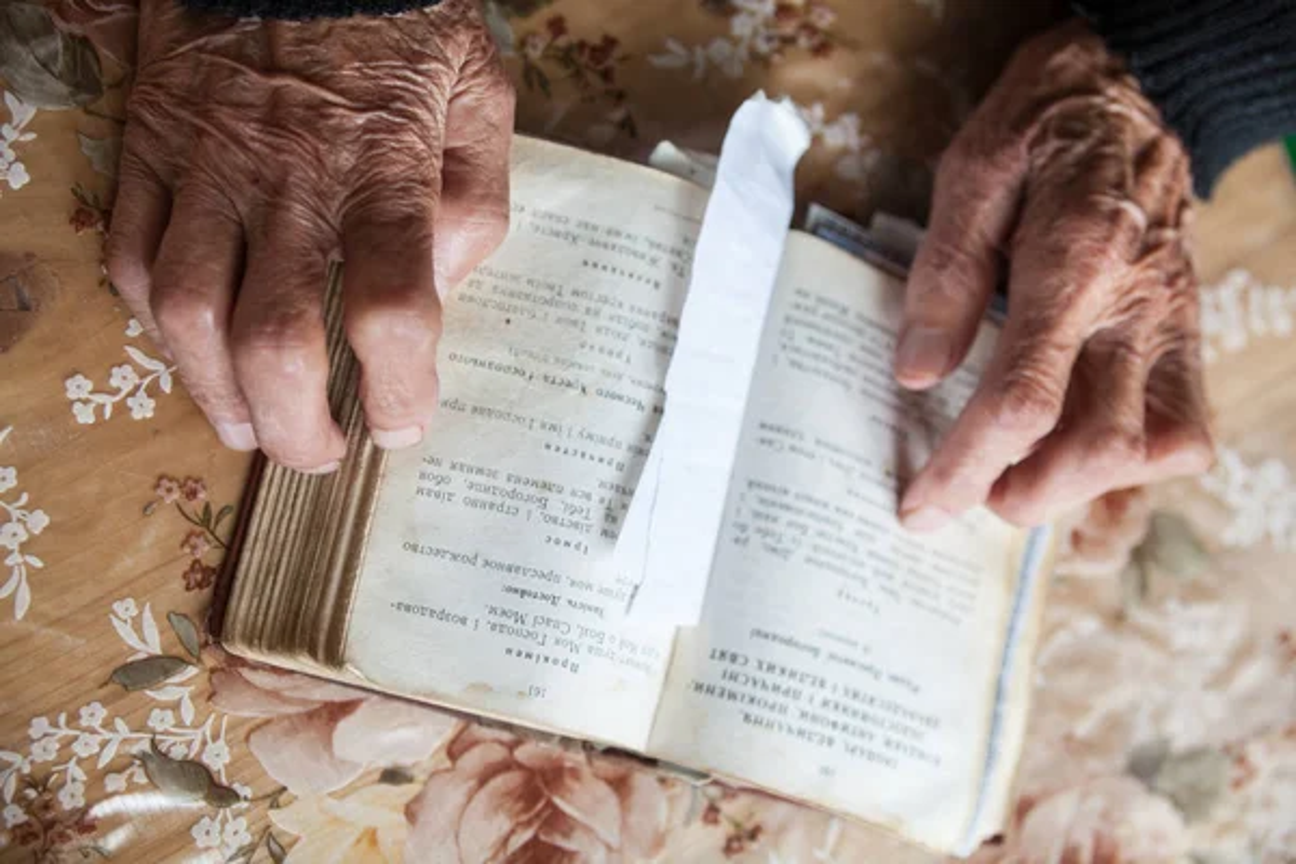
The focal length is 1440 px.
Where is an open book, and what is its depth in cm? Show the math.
Location: (554, 495)
Opposite edges: (333, 398), (1027, 664)
Size in the image = √((1027 − 333)² + (664 − 398)²) = 743 px
Actual size ≈ 17.4 cm
Depth = focal length × actual size ÷ size in the image = 1440 × 17.4 ÷ 743 = 33.7 cm
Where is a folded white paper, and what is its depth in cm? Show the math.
Location: (713, 366)
Opposite edges: (653, 621), (774, 102)
Size in the image = √((774 − 653)² + (621 − 102)²) = 533 px
Actual size ≈ 12.6 cm
Depth = focal length × actual size ÷ size in the image = 1440 × 12.6 ÷ 533 = 34.0 cm
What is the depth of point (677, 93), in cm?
38.7
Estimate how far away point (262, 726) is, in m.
0.327
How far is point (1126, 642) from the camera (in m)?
0.402
